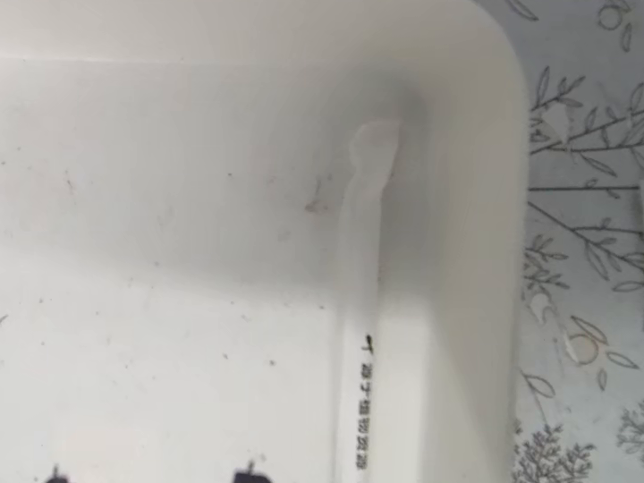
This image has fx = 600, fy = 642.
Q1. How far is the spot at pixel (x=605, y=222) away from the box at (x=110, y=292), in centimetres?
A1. 13.6

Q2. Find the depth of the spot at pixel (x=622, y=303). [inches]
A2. 7.4

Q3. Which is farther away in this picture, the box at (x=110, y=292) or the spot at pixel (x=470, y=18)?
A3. box at (x=110, y=292)

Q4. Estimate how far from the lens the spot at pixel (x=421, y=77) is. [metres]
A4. 0.169

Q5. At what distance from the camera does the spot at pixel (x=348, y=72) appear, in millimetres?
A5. 170

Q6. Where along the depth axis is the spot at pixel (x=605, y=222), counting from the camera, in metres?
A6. 0.187

